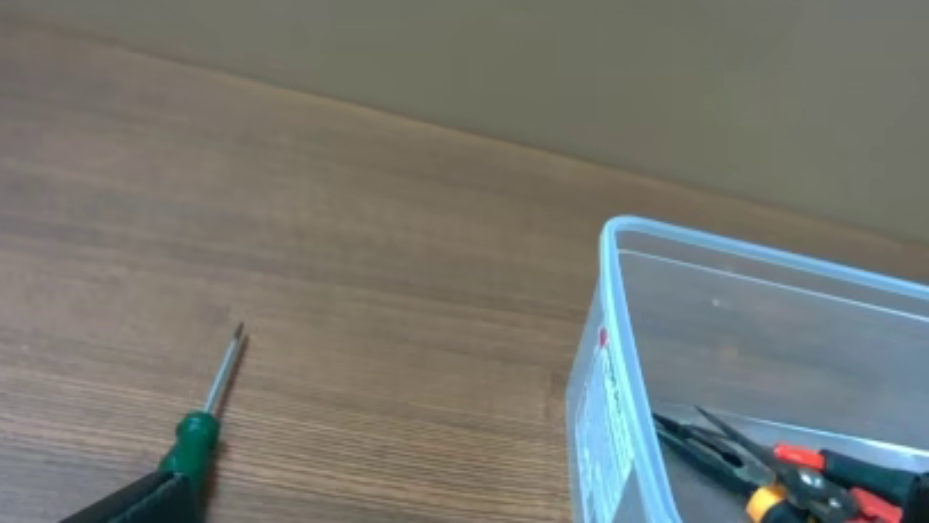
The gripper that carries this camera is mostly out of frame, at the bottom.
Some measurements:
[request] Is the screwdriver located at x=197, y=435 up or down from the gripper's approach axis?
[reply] It's down in the gripper's frame.
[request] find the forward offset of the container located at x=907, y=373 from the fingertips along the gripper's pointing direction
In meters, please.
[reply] Roughly 0.249 m.
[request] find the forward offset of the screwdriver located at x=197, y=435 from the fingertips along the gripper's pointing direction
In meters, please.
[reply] Roughly 0.145 m.
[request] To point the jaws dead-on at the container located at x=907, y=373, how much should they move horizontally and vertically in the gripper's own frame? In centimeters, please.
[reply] Go 18.5 cm right and 15.8 cm down.
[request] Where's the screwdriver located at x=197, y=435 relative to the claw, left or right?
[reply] Left, as far as I can tell.
